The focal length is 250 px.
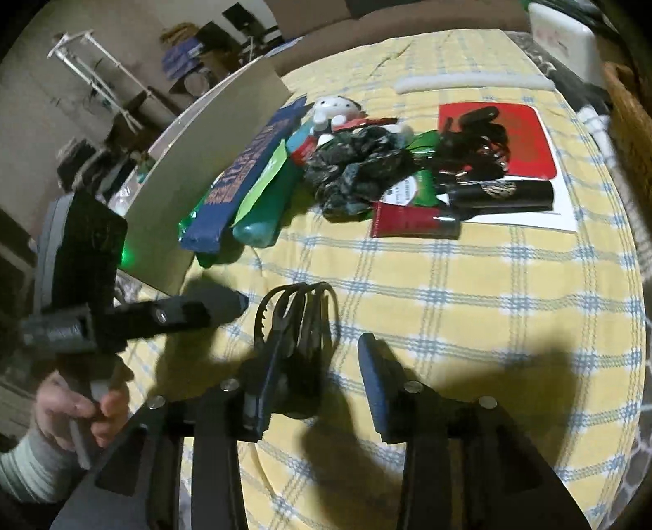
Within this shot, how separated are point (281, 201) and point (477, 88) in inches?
9.47

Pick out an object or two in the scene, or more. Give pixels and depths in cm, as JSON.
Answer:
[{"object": "blue snack pack", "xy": [247, 162], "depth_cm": 24.7}, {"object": "yellow checked cloth", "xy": [470, 310], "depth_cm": 11.3}, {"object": "dark crumpled scrunchie", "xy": [355, 171], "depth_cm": 15.4}, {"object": "black bottle", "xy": [499, 193], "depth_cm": 11.8}, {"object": "white plush toy", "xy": [335, 110], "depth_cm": 21.4}, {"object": "red tube", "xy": [413, 222], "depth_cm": 14.4}]

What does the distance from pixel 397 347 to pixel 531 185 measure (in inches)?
4.87

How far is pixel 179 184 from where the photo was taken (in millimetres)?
245

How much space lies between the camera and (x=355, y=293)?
0.151 metres

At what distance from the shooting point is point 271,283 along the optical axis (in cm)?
18.5

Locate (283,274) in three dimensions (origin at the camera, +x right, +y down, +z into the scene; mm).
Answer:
(-31, 7, 185)

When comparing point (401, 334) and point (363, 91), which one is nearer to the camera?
point (401, 334)

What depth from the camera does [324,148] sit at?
0.603 ft

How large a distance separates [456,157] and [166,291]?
299mm

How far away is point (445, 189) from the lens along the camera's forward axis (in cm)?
14.8

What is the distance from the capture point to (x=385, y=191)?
0.551 ft

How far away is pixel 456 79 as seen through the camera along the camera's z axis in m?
0.203

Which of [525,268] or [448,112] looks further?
[448,112]

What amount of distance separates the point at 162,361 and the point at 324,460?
20.1 centimetres

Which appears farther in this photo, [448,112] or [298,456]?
[448,112]

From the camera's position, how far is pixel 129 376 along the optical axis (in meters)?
0.140

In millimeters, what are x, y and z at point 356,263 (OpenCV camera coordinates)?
(19, -1, 161)
